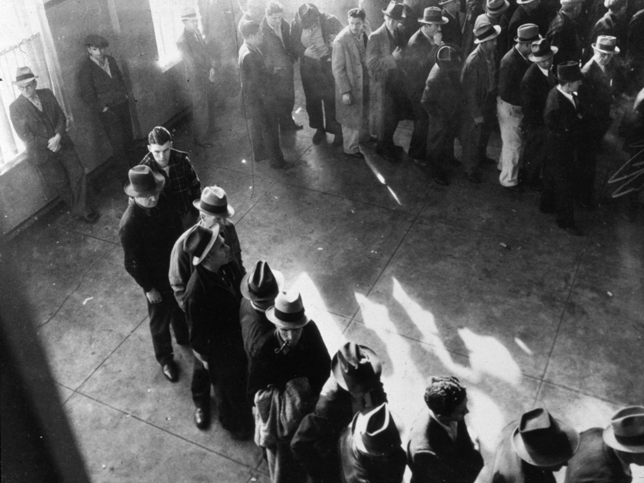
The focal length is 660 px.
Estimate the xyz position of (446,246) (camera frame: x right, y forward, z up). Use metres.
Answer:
(1.49, 7.90, -0.06)

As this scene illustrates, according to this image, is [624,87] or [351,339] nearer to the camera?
[351,339]

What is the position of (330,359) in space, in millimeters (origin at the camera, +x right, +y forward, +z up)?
(73, 5395, -966)

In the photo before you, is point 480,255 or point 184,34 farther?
point 184,34

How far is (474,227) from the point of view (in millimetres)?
8172

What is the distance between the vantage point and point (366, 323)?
271 inches

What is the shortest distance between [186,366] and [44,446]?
178 inches

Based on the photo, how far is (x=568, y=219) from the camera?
7.98m

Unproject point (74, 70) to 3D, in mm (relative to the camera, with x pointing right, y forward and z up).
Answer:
(-3202, 8547, 2220)

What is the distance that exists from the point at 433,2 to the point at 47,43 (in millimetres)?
5593

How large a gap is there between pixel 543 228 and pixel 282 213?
328 centimetres

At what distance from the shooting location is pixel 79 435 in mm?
5863

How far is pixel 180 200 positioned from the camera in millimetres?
6492

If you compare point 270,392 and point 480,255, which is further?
point 480,255

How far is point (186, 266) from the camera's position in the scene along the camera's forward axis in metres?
5.26

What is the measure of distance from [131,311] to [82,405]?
51.0 inches

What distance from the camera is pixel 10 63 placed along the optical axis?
26.0 feet

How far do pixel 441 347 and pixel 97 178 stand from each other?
5518 mm

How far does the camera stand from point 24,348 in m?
3.19

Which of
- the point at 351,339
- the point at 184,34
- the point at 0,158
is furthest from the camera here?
the point at 184,34

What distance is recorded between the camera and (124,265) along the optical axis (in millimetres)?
5875

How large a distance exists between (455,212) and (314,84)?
113 inches

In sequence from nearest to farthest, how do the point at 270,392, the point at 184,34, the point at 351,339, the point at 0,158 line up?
the point at 270,392
the point at 351,339
the point at 0,158
the point at 184,34
